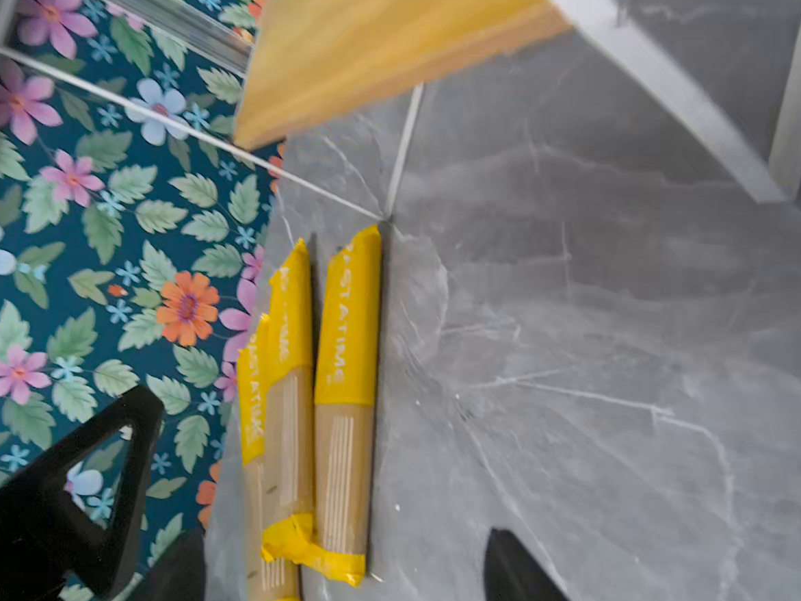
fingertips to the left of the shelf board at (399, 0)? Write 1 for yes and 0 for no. 1
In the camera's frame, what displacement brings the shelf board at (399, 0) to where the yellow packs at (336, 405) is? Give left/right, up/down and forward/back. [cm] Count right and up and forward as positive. -2.7, -20.4, 20.8
